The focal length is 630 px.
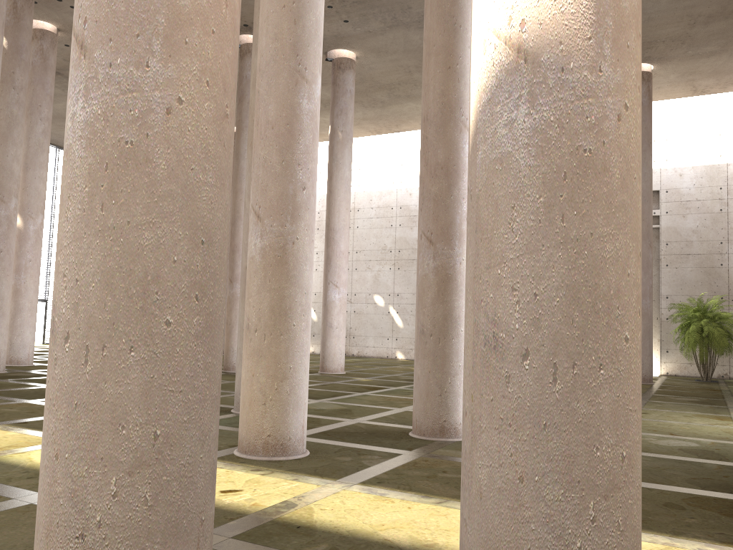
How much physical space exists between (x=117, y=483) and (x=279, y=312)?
4610 millimetres

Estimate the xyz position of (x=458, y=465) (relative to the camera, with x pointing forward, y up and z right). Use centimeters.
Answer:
(719, -215, 104)

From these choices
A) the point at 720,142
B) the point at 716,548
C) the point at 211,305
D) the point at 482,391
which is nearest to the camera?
the point at 482,391

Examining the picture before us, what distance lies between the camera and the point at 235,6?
10.5 ft

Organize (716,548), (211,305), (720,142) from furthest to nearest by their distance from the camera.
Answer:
(720,142) → (716,548) → (211,305)

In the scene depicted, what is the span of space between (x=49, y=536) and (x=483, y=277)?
7.16 ft

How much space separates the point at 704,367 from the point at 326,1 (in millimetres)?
17703

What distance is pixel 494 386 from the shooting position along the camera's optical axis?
273 centimetres

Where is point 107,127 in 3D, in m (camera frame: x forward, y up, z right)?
(2.80, 0.65, -1.14)

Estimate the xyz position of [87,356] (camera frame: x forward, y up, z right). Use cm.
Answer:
(272, -35, -120)

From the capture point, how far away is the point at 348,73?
20827 millimetres

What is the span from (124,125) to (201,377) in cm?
118

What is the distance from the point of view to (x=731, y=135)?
2441 cm

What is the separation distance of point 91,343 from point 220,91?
131 cm

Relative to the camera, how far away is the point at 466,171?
9.12 m

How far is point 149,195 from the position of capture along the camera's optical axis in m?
2.79

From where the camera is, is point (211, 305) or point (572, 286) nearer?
point (572, 286)

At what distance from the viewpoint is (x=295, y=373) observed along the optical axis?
731 centimetres

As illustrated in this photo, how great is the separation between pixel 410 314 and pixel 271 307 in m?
23.0

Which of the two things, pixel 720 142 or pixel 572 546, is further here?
pixel 720 142

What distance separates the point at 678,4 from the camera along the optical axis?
17202mm

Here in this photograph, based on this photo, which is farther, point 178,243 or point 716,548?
point 716,548

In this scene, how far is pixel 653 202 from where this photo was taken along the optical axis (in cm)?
2567
